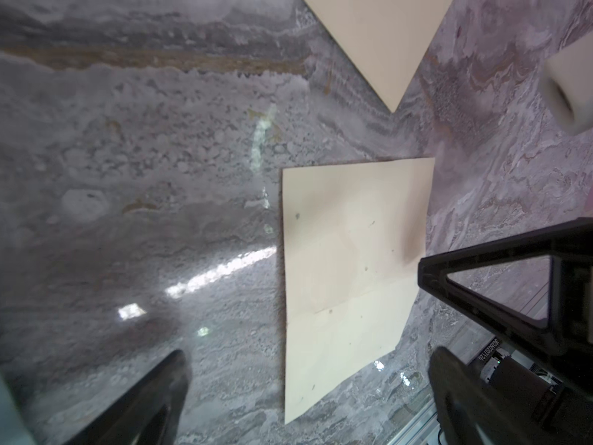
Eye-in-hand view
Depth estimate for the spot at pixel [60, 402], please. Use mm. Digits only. 94
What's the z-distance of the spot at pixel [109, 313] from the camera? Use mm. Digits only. 92
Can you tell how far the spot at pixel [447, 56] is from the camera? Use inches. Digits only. 5.2
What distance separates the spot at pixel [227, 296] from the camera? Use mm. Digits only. 113
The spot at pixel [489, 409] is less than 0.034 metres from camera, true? no
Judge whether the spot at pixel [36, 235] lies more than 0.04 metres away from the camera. yes
